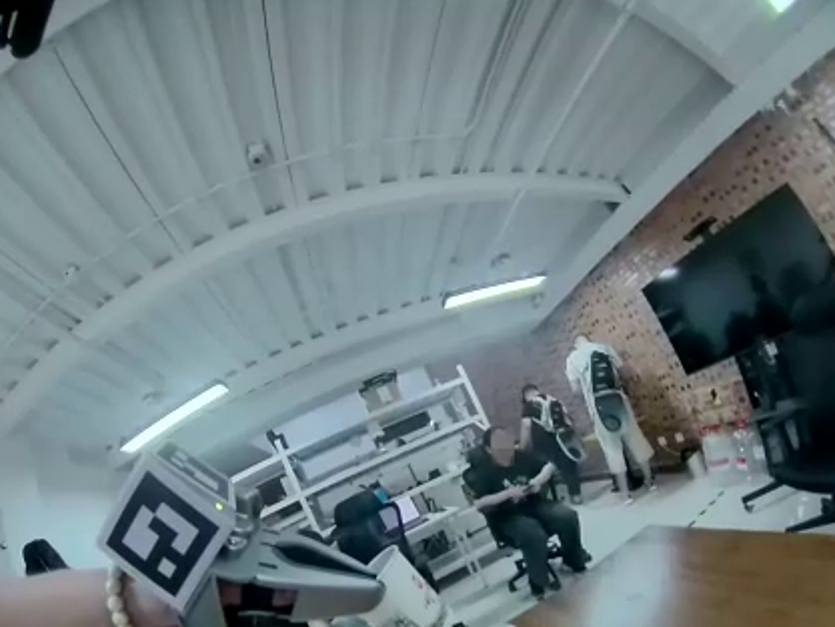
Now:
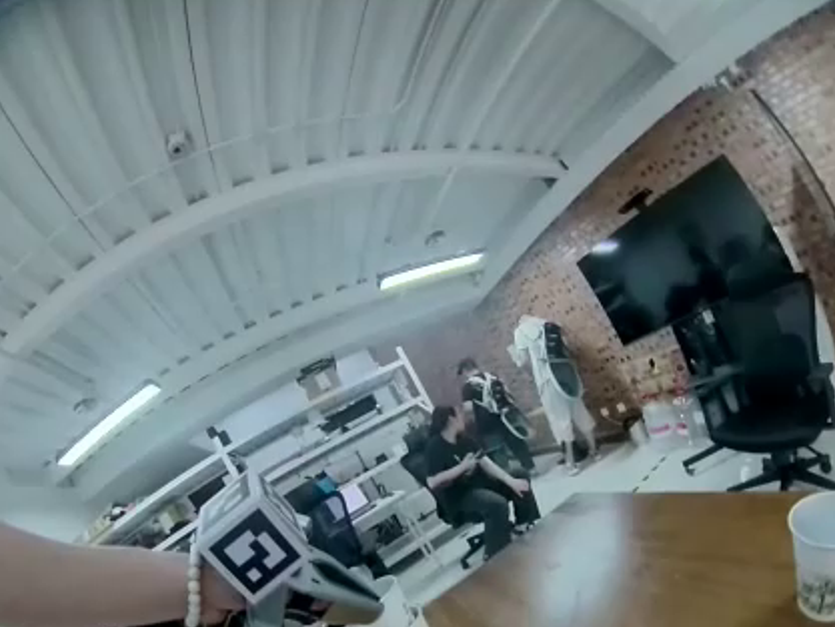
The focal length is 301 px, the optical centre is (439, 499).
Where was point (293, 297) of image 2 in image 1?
[359, 311]
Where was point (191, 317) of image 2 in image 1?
[261, 324]
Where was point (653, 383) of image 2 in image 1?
[714, 414]
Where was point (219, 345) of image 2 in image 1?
[286, 352]
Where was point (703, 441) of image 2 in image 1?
[762, 477]
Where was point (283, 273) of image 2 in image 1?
[352, 288]
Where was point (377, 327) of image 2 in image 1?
[439, 344]
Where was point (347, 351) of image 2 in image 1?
[409, 366]
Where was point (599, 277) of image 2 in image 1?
[660, 303]
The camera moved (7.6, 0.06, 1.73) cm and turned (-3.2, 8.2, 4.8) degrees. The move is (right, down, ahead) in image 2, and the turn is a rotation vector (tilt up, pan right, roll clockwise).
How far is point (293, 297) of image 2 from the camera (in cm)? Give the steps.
In image 1: (359, 311)
Lens distortion: too large to triangulate
Estimated depth ~ 242.7 cm
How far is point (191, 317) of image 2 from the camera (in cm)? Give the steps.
In image 1: (261, 324)
Lens distortion: too large to triangulate
Estimated depth ~ 183.2 cm
